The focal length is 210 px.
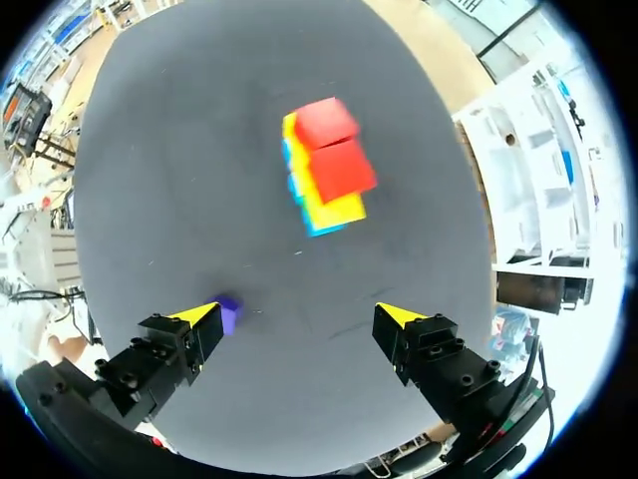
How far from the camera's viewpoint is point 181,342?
63 millimetres

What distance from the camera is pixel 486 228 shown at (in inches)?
10.19

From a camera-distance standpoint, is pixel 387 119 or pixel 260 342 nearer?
pixel 260 342

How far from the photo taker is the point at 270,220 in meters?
0.220

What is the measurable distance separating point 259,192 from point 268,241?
54mm

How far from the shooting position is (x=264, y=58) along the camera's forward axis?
22.9 cm

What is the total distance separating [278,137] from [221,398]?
34.2cm

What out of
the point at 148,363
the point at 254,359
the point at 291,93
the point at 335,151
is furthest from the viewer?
the point at 291,93

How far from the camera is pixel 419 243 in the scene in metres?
0.239

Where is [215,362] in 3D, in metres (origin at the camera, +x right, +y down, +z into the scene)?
(-0.108, 0.156, 0.202)

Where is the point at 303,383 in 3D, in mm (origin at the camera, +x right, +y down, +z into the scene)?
(-3, 187, 213)

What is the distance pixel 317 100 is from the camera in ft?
0.768

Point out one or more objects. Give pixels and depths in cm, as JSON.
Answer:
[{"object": "small purple plastic cube", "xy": [229, 315], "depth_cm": 17.9}]

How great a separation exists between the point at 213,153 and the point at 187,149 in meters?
0.037

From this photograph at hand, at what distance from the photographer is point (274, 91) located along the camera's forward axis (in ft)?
0.751

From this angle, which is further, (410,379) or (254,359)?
(254,359)

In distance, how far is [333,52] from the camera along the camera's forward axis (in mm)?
242

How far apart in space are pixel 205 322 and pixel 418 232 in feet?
0.812
